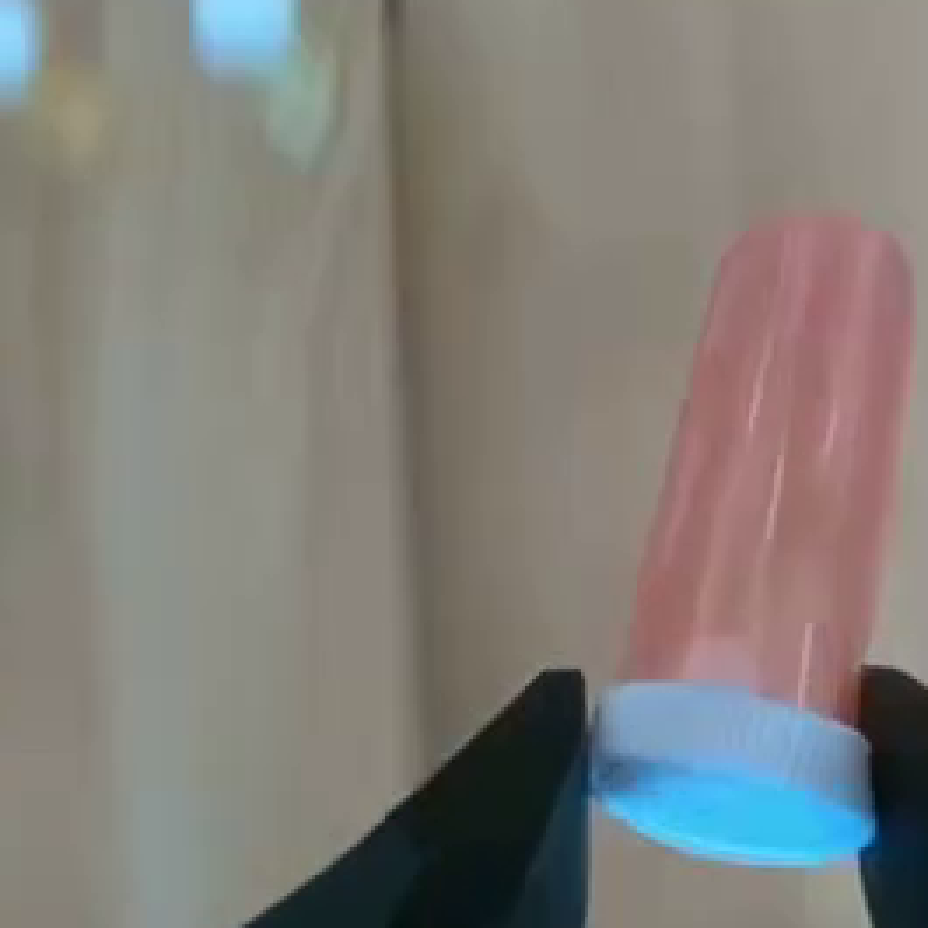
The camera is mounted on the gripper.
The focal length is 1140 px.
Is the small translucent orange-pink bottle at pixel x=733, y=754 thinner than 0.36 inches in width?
no
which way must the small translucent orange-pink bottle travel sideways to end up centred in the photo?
left
